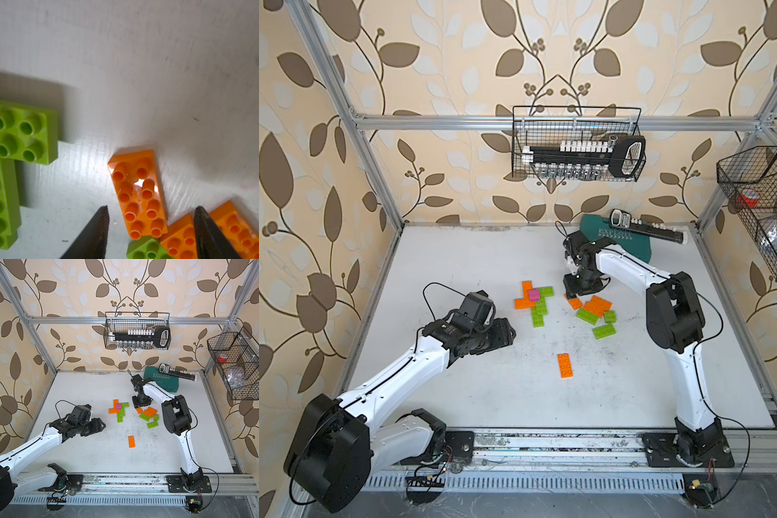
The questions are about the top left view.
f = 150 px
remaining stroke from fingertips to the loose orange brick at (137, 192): 0.017 m
